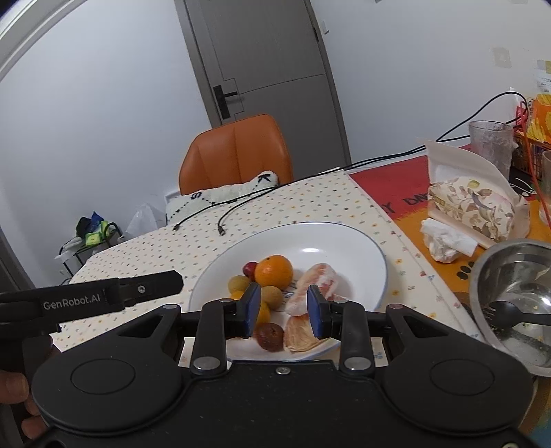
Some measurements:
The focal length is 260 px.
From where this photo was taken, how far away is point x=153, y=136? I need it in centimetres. Around 153.9 centimetres
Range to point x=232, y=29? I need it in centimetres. Around 129.6 centimetres
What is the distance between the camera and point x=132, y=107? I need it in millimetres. Around 1413 millimetres
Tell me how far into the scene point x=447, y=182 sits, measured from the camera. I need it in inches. Around 11.1 inches
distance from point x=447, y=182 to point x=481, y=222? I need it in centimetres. Around 7.2 centimetres
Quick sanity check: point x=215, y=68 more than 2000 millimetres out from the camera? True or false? False
